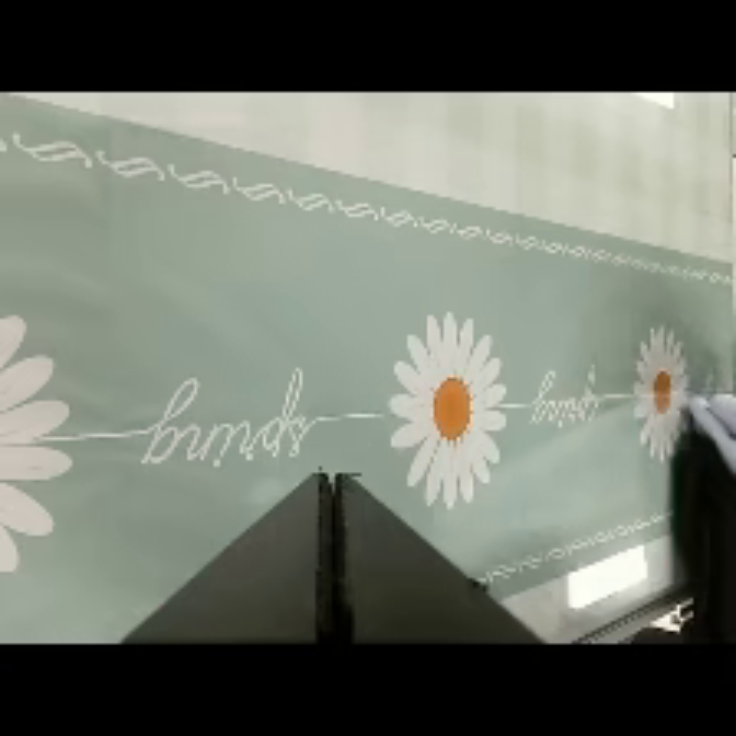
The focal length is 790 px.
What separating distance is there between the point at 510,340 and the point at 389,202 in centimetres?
14.4

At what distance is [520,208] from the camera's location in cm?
54.5

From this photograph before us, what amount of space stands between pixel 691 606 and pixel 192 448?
1.829 ft

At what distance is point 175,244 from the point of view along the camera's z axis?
352 mm

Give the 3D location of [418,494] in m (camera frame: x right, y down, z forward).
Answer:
(0.045, 0.067, 0.468)

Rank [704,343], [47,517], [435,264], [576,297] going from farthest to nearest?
[704,343] > [576,297] > [435,264] > [47,517]

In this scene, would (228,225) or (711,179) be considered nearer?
(228,225)

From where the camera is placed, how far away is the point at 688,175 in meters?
0.74

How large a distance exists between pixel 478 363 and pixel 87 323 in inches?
10.58

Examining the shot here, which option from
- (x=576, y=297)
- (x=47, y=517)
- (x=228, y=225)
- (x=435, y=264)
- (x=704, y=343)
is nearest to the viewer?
(x=47, y=517)

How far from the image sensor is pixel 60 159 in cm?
31.5

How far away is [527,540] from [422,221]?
23.6 centimetres

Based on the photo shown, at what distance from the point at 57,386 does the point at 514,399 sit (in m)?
0.32

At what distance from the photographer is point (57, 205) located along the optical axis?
0.31 m

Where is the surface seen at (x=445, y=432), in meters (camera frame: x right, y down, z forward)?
(0.063, 0.032, 0.486)

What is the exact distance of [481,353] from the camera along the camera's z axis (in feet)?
1.68

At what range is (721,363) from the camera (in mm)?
809

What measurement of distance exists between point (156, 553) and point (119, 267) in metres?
0.12

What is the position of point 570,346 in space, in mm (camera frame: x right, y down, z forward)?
(170, -26, 592)

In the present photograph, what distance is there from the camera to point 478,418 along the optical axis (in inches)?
20.06

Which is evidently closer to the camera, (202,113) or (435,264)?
(202,113)

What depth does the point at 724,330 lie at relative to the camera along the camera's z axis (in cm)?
81.6
